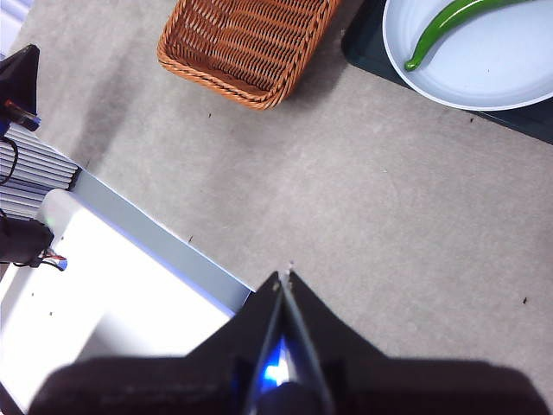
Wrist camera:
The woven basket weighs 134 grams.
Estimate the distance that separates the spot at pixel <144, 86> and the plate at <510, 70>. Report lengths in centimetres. 45.1 centimetres
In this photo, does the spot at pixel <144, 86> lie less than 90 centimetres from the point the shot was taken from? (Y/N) Y
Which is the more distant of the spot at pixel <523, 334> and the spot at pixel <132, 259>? the spot at pixel <132, 259>
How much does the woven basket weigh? 134 grams
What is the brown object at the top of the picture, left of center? A woven wicker basket
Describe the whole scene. A brown woven basket and a pale round dish holding a green pepper sit near the top of a grey-beige surface, with the dish resting on a dark tray-like object. Black gripper parts show at the bottom, and a white area and dark equipment with wires are on the left.
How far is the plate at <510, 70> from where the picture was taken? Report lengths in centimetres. 35.3 centimetres
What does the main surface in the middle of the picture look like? It is a flat, mottled grey-beige surface with a few small dark specks on it.
